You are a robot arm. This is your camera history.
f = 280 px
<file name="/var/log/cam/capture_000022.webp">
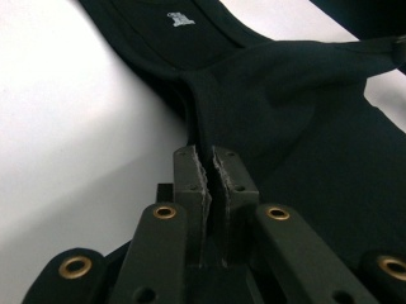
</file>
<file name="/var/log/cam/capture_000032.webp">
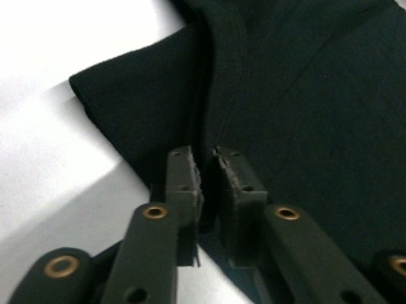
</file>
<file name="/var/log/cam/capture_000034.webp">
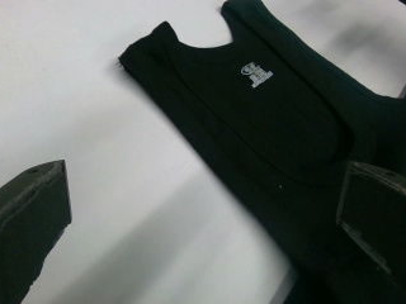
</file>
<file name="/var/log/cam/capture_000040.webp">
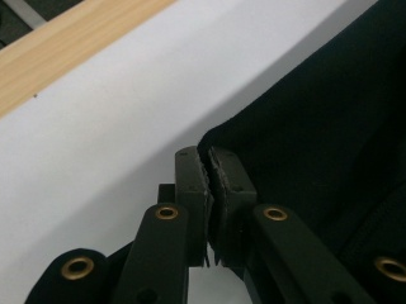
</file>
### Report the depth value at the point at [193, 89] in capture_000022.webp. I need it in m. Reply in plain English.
From the look of it, the point at [193, 89] in capture_000022.webp is 0.178 m from the camera.

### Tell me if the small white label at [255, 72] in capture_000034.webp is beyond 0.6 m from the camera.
No

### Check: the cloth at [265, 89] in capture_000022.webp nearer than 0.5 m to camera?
Yes

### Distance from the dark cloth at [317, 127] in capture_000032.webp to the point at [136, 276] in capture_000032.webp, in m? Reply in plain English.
A straight line from the point at [136, 276] in capture_000032.webp to the dark cloth at [317, 127] in capture_000032.webp would be 0.155 m long.

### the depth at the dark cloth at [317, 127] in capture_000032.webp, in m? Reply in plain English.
The depth of the dark cloth at [317, 127] in capture_000032.webp is 0.176 m.

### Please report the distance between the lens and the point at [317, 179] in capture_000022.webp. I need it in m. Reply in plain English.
Measured from the camera, the point at [317, 179] in capture_000022.webp is 0.251 m away.

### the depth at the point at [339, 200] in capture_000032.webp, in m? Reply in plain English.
Relative to the camera, the point at [339, 200] in capture_000032.webp sits at a depth of 0.159 m.

